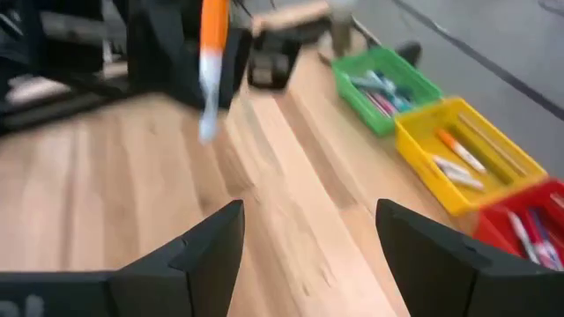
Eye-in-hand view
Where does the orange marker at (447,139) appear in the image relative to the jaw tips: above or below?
above
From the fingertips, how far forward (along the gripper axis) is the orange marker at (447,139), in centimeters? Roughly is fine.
32 cm
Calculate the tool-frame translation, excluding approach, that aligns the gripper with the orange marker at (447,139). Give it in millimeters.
240 mm to the right and 67 mm down
